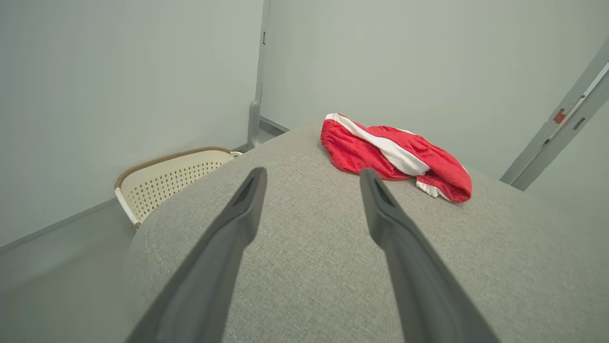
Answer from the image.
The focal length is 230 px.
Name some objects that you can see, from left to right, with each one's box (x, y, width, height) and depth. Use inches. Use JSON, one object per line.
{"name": "beige plastic laundry basket", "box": [115, 147, 127, 81], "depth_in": 23.3}
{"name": "red and white cloth", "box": [321, 113, 151, 89], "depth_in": 13.3}

